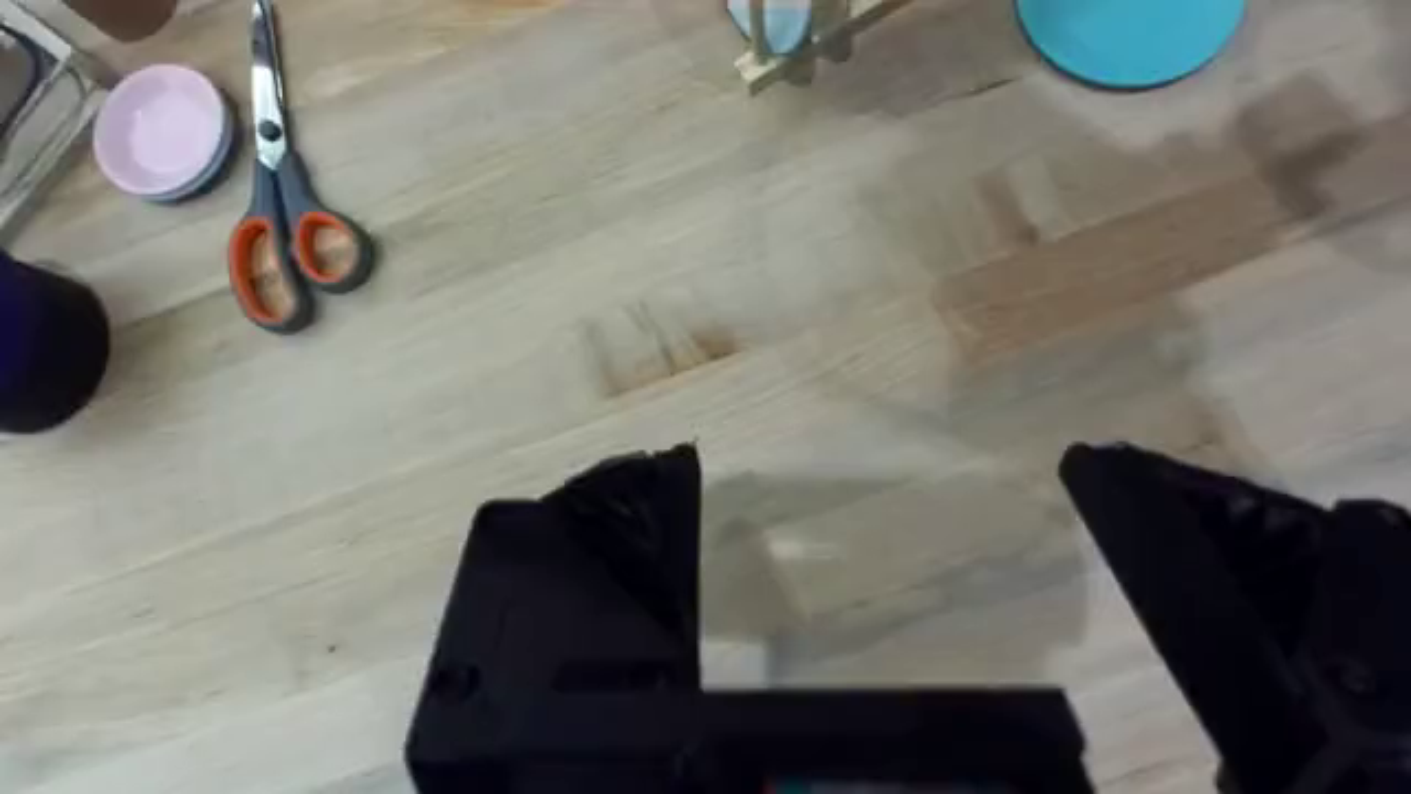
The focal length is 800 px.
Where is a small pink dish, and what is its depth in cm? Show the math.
Position in the image: (162, 129)
Edges: (93, 133), (234, 133)
Apparent size = 234 - 93 = 141 px
Real size: about 8.5 cm
Depth = focal length * real size / apparent size = 800 * 8.5 / 141 = 48.2 cm
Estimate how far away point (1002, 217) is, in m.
0.41
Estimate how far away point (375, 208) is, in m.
0.46
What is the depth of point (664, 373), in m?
0.42
